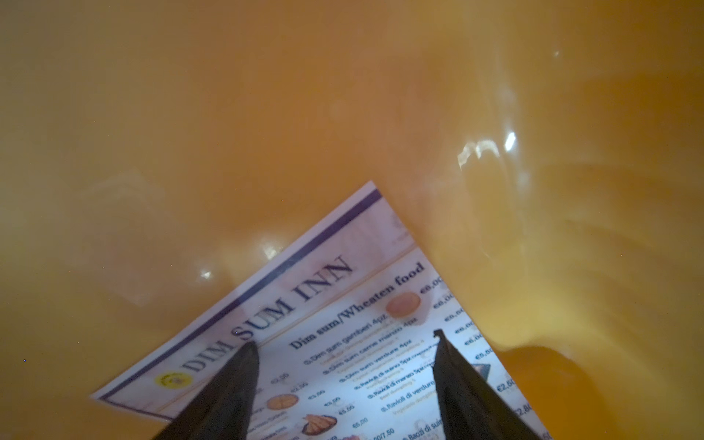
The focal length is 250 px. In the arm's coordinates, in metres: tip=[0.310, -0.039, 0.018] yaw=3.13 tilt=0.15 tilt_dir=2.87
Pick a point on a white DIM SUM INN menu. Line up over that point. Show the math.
White DIM SUM INN menu: at (341, 310)
Spot straight below the gripper: (344, 340)
Gap right in the picture ≈ -0.001 m
Gap up in the picture ≈ 0.017 m
Picture right, in the arm's axes = (cos(yaw), sin(yaw)) = (cos(3.13), sin(3.13)) = (-1.000, 0.012)
Picture up, in the arm's axes = (-sin(yaw), cos(yaw)) = (-0.012, -1.000)
Move = gap right × picture right + gap up × picture up = -0.001 × (-1.000, 0.012) + 0.017 × (-0.012, -1.000) = (0.001, -0.017) m
Target = tip + move = (0.310, -0.039) + (0.001, -0.017) = (0.311, -0.056) m
Distance to move = √(0.001² + (-0.017)²) = 0.017 m
Already lined up (within 0.02 m)? 0.017 < 0.02, so yes
